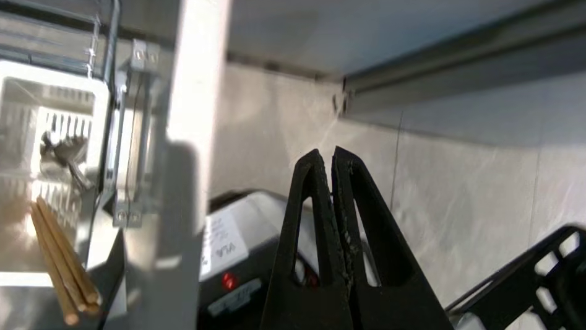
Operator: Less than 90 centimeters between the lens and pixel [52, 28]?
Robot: Yep.
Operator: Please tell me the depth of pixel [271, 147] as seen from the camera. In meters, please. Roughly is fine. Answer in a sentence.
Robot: From the lens, pixel [271, 147] is about 0.99 meters away.
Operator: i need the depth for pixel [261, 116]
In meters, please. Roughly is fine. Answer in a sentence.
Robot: Seen from the camera, pixel [261, 116] lies at a depth of 0.98 meters.
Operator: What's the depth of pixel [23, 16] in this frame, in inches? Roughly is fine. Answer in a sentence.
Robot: From where the picture was taken, pixel [23, 16] is about 24 inches away.
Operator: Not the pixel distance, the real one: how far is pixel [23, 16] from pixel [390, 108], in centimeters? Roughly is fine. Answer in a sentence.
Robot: A string stretched from pixel [23, 16] to pixel [390, 108] would measure 66 centimeters.
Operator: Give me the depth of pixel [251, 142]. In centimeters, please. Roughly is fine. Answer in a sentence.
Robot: The camera sees pixel [251, 142] at a depth of 97 centimeters.
